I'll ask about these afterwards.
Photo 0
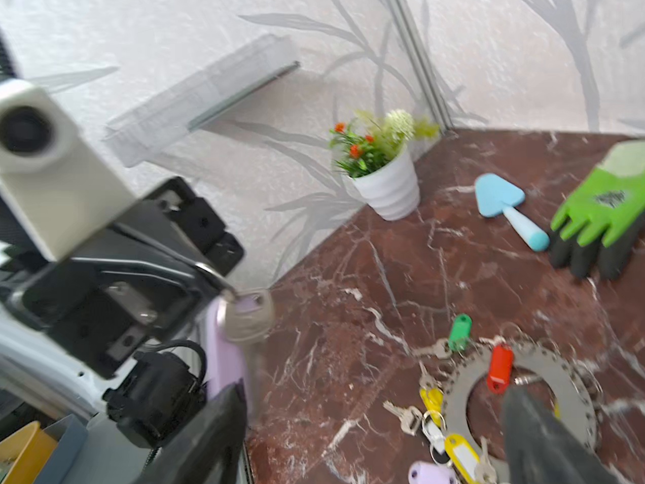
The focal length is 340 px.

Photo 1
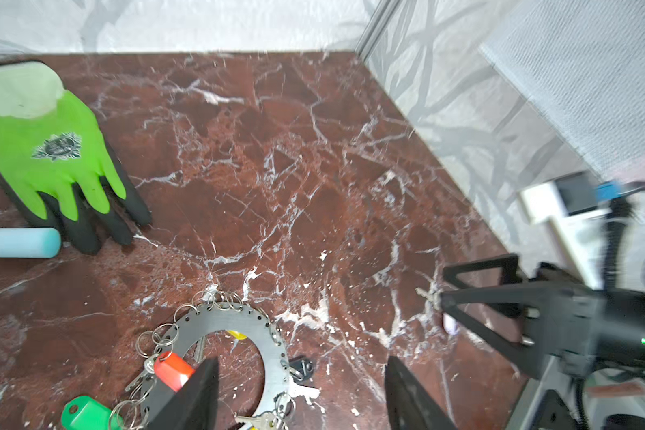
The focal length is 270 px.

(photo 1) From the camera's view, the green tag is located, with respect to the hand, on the left.
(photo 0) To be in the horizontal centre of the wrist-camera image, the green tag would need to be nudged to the left.
